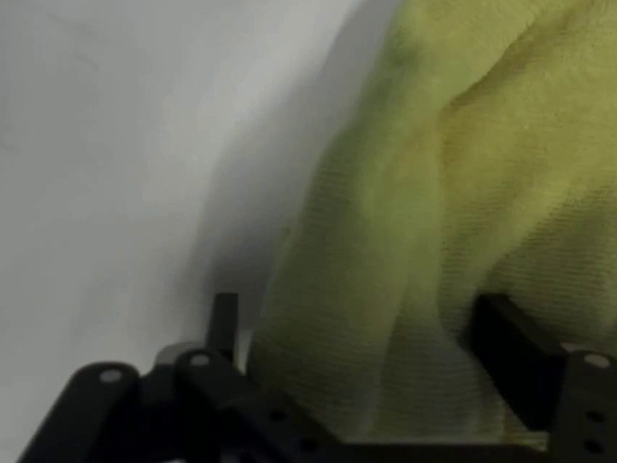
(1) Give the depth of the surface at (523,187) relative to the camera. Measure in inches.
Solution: Its depth is about 5.9 in.
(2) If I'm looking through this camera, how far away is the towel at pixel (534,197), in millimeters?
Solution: The camera is 151 mm from the towel at pixel (534,197).
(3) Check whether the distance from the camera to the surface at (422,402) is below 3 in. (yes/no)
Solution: No
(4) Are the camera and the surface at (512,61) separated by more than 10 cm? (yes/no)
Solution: Yes
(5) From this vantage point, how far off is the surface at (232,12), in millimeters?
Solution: Its depth is about 162 mm.
